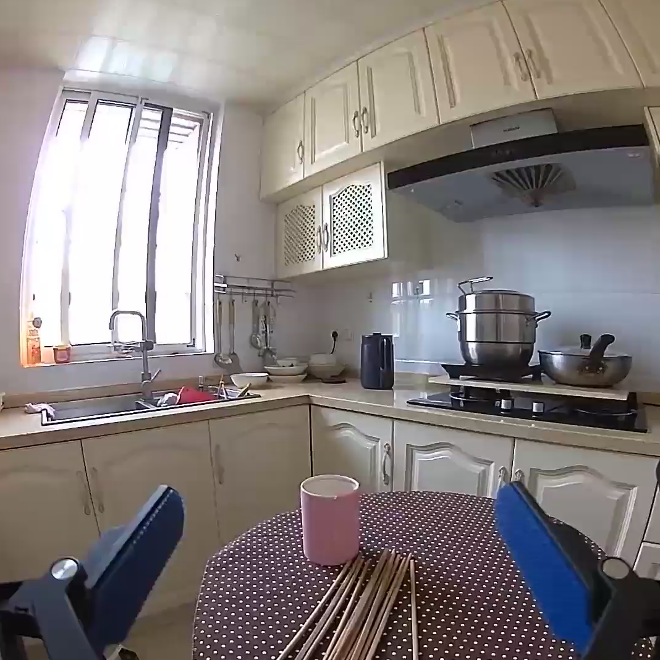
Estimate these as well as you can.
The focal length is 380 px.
Which half of the picture (left or right) would you mask so that the part of the brown polka-dot cloth at column 471, row 659 stays visible?
left
Of the left or right border of the picture, which does the steel pot at column 499, row 329 sit nearer to?
right
